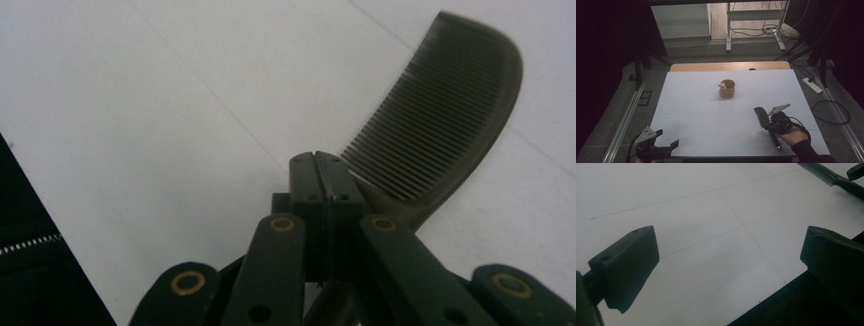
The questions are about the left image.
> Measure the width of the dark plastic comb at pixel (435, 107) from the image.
approx. 52 millimeters
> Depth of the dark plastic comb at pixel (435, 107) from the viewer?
approx. 141 millimeters
